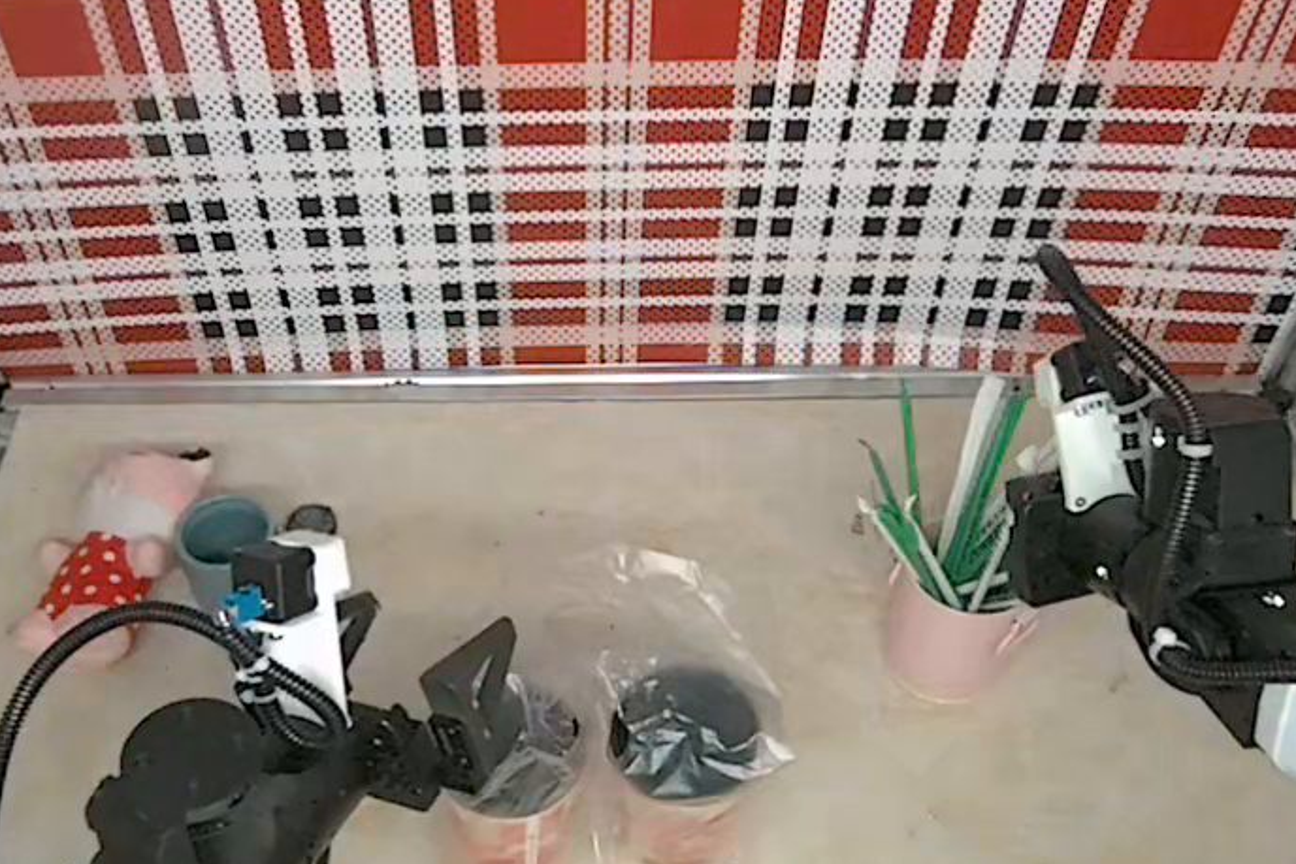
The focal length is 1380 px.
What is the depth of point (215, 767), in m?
0.555
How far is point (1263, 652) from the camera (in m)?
0.600
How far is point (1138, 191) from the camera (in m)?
1.134
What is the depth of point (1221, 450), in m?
0.645
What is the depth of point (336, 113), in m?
1.073
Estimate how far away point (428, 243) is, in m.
1.181
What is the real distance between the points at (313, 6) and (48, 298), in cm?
38.6
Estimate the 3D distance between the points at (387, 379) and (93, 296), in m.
0.266
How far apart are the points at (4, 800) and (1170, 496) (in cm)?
56.6
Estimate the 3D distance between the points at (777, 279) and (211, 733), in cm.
79.5
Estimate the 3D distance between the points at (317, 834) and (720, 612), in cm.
27.0
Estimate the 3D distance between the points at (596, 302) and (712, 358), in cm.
12.4
